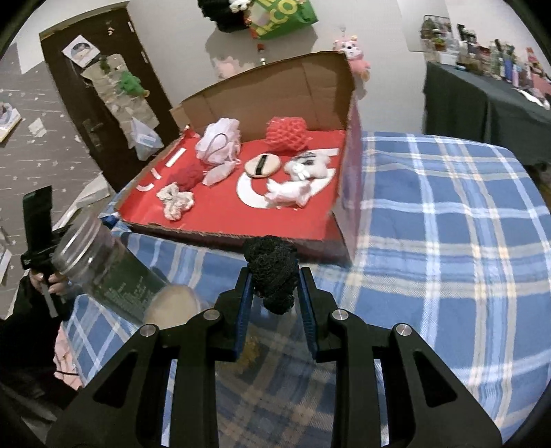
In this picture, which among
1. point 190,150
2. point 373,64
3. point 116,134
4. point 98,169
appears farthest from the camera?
point 116,134

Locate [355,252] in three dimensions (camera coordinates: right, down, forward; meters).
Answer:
(0.069, 0.027, 0.169)

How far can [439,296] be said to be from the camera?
0.11 metres

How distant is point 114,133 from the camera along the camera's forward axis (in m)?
1.06

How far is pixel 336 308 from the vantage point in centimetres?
8.4

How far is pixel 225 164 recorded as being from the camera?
33.3 centimetres

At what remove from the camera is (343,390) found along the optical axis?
1.68 inches

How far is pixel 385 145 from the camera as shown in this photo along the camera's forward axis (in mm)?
265

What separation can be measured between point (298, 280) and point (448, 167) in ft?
0.80

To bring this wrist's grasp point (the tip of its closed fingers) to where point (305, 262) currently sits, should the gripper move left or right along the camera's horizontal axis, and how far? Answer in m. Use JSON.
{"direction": "right", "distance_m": 0.026}

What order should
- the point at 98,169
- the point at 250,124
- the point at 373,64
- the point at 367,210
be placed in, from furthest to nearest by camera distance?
the point at 98,169 → the point at 373,64 → the point at 250,124 → the point at 367,210

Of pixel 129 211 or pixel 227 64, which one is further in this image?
pixel 227 64

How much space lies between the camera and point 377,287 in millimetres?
141

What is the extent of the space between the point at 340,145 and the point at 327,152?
0.02 metres

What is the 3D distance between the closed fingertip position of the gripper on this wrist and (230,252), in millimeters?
84

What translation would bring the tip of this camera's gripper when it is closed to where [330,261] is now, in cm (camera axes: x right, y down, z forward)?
(4.5, -0.3, 3.6)

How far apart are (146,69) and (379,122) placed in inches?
69.55

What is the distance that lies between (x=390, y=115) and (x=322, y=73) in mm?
1020

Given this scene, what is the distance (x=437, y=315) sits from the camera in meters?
0.11

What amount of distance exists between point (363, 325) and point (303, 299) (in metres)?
0.03

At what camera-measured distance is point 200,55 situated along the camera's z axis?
1072mm

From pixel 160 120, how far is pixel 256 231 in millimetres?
1685

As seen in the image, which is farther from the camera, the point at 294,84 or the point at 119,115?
the point at 119,115

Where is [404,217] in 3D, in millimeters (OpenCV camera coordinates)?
(123, -2, 173)

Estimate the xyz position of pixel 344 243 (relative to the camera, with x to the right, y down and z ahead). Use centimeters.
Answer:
(4.7, 1.6, 13.7)

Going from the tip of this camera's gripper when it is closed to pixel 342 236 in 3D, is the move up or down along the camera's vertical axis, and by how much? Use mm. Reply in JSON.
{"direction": "up", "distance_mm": 26}

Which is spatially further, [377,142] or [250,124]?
[250,124]
